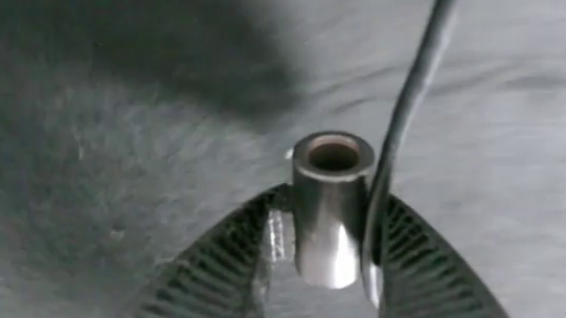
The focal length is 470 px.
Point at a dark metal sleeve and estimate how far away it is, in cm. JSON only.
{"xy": [331, 214], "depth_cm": 11.0}
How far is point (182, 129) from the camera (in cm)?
14.6
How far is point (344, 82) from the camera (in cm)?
13.5
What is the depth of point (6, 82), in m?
0.14
